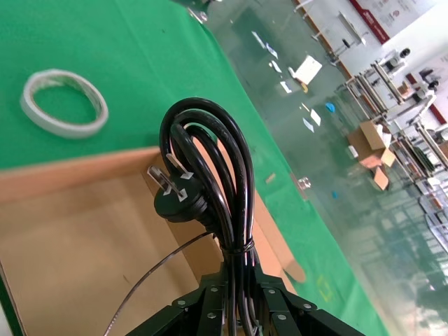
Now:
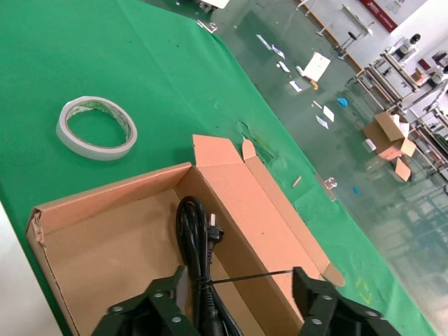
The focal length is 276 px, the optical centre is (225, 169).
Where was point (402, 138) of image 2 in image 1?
[383, 148]
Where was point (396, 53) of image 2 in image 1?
[386, 65]
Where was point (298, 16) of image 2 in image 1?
[295, 18]
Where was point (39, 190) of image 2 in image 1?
out of view
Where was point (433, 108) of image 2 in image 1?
[415, 121]
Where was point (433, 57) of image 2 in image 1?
[420, 73]
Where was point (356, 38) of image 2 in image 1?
[349, 46]
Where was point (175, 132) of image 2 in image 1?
[149, 117]
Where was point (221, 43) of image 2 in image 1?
[210, 35]
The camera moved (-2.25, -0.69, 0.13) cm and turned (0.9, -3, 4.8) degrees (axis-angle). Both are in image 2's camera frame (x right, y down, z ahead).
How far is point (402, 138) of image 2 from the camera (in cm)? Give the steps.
Same point in image 1: (383, 148)
Lens distortion: small
With the camera's turn undone = (383, 148) rotated by (-0.9, 3, -4.8) degrees = (400, 138)
Shift in x = 400 - 402 = -2 px, too small to triangulate
Depth by eye ≈ 348.3 cm
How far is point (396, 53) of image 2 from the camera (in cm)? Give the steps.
Same point in image 1: (386, 65)
Lens distortion: small
With the camera's turn undone = (386, 65) rotated by (-0.9, 3, -4.8) degrees = (395, 53)
Shift in x = 395 - 396 = -1 px, too small to triangulate
Depth by eye ≈ 587.0 cm
